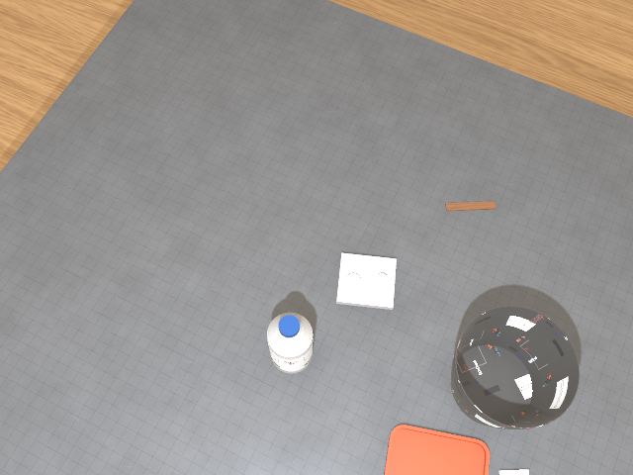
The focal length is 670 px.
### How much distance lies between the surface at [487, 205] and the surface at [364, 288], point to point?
About 27.9 cm.

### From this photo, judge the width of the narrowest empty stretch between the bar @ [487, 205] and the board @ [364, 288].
About 13.7 cm.

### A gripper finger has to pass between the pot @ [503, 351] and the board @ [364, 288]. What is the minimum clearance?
About 12.9 cm.

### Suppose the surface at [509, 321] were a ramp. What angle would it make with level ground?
About 82 deg.

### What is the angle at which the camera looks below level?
About 66 deg.

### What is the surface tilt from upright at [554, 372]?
About 9 deg.

